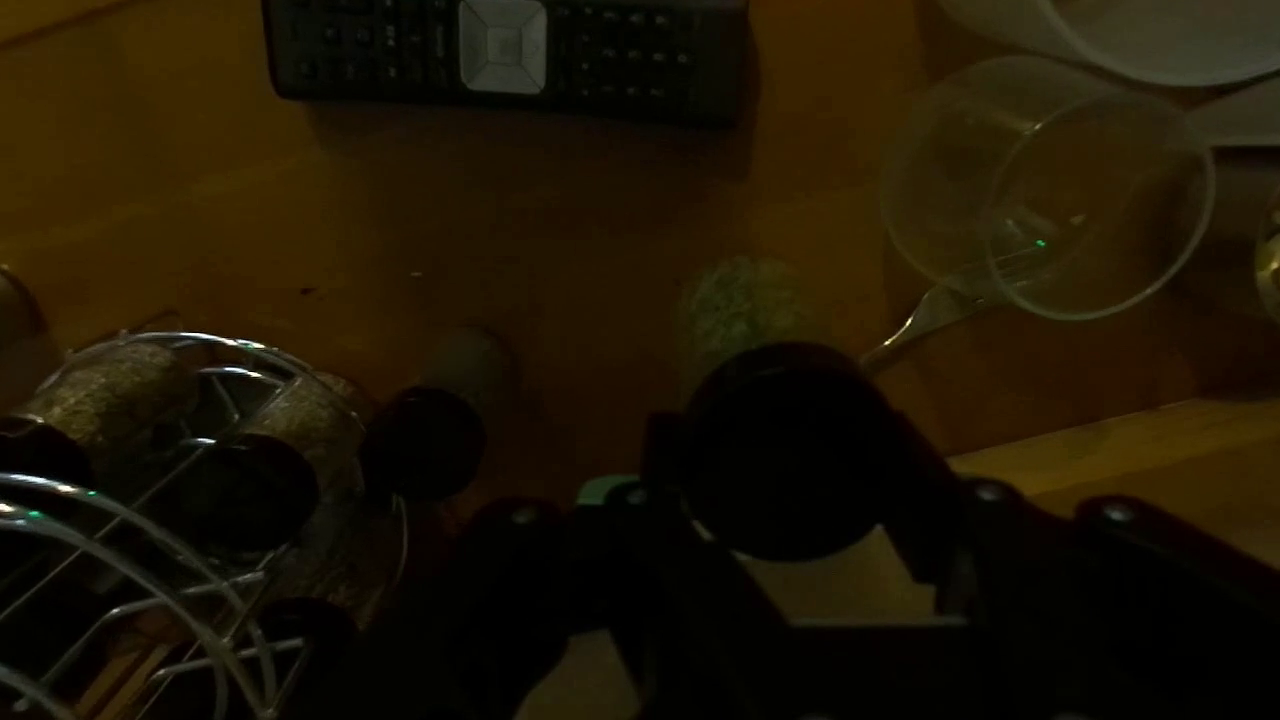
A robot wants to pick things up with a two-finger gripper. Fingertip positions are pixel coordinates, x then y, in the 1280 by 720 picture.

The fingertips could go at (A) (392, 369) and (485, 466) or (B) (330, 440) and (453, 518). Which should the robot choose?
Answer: A

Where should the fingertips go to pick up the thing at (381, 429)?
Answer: [[368, 378], [510, 456]]

